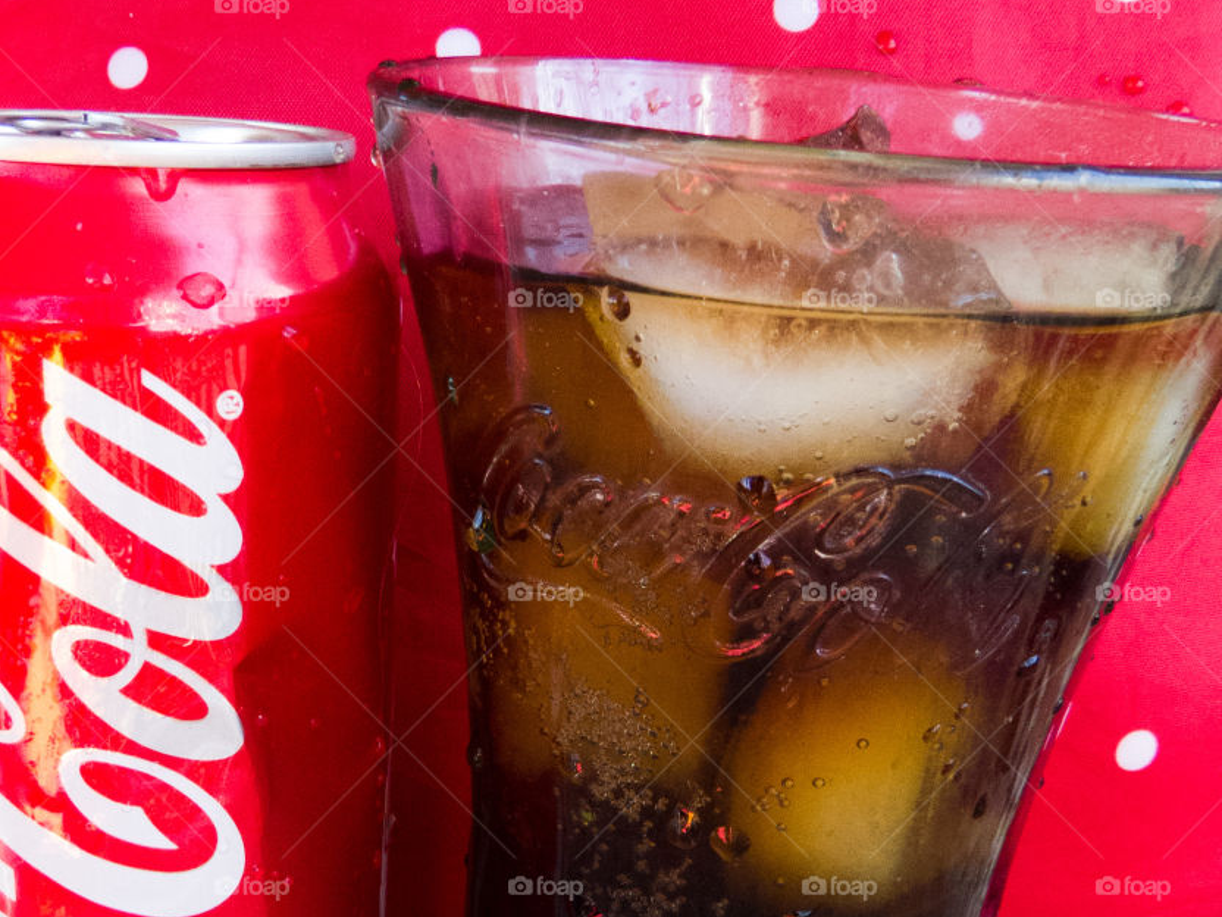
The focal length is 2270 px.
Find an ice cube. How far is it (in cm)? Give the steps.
Location: (804, 384)
Opposite edges: (607, 354), (1008, 401)
Span in pixels = √((1008 - 607)² + (401 - 354)²) = 404 px
Physical span ≈ 3.8 cm
Distance from the camera = focal length × physical span / span in pixels = 2270 × 3.8 / 404 = 21.4 cm
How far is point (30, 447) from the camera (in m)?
0.221
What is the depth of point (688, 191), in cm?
20.6
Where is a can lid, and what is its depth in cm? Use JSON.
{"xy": [100, 140], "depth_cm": 21.8}
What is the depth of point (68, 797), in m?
0.233
